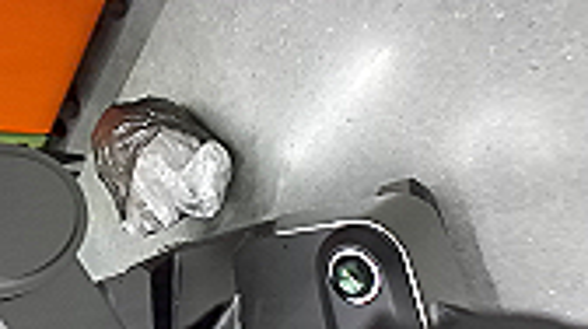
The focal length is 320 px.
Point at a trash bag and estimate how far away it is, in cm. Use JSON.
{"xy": [162, 159], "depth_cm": 64.7}
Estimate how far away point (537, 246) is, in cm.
46.4
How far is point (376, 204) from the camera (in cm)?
37.1
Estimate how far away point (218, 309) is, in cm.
12.5
